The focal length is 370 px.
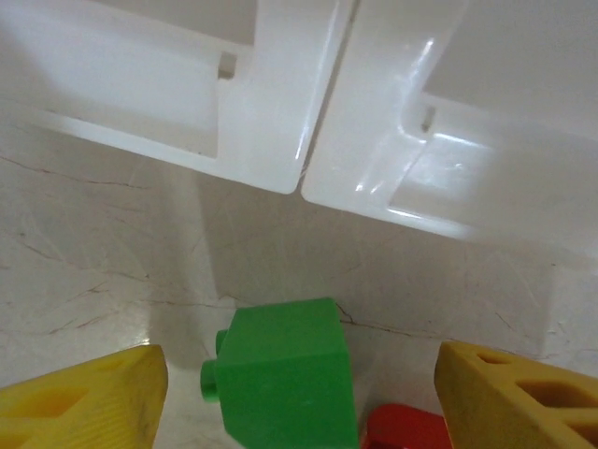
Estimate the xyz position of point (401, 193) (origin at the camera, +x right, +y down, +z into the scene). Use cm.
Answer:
(1.9, -0.6, 6.4)

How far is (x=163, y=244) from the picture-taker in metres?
0.104

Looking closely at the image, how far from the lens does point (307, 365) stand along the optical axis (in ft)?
0.252

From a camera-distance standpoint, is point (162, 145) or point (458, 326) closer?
point (162, 145)

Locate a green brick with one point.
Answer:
[285, 375]

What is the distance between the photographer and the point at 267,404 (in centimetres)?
7.8

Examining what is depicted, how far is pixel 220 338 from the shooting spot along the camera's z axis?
0.106 m

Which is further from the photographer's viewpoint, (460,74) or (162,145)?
(460,74)

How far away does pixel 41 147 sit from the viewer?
99 mm

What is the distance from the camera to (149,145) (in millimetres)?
68

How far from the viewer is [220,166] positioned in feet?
0.223

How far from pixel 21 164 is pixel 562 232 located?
5.12 inches

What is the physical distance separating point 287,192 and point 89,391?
0.173ft

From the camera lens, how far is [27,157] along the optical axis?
0.328 feet

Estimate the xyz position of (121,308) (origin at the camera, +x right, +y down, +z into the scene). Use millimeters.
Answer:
(-51, 24, 107)

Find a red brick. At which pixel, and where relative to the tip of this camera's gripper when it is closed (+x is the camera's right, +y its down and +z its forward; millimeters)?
[406, 433], offset (29, 22, 7)

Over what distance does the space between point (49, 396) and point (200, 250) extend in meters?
0.047

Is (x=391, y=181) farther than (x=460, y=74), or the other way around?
(x=460, y=74)

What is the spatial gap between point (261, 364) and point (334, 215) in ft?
0.147
